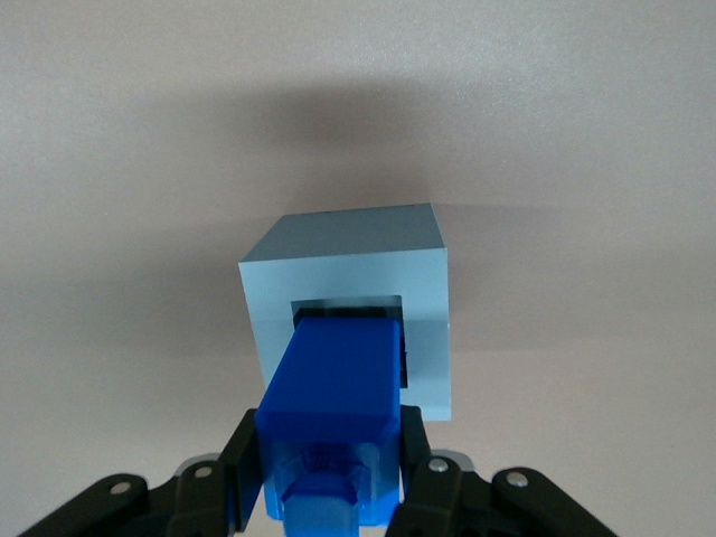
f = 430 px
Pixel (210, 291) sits 28.4 centimetres from the camera.
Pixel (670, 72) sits 22.0 centimetres from the camera.
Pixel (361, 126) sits 24.0 centimetres from the camera.
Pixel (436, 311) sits 19.0 centimetres from the camera.
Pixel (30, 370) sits 31.9 centimetres from the camera.
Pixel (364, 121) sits 23.9 centimetres from the camera.
